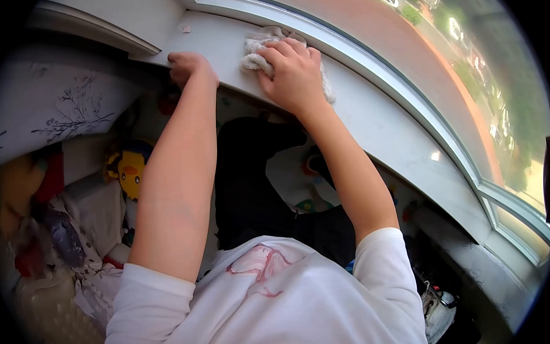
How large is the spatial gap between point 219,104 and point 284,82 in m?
0.696

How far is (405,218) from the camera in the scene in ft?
3.574

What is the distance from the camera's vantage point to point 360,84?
12.86 inches

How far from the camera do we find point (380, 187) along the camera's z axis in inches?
10.64

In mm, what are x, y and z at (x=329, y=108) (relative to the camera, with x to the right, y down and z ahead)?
(84, -99, 275)

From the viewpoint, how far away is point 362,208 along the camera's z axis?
276 mm

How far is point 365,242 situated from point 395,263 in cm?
6.2

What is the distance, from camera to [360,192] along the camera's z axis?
0.902ft

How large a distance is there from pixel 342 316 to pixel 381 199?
18.5 cm

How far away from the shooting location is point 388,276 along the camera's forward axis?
0.635ft

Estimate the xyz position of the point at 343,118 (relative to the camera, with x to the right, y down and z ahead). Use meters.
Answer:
(0.133, -0.105, 0.342)

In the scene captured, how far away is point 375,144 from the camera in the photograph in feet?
1.193

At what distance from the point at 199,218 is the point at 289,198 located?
89.5cm

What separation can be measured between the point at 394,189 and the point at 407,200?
0.144 m

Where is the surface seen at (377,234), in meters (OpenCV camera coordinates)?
(0.155, 0.092, 0.246)

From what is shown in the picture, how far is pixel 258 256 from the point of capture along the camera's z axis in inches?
11.69

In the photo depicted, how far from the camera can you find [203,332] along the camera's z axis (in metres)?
0.135
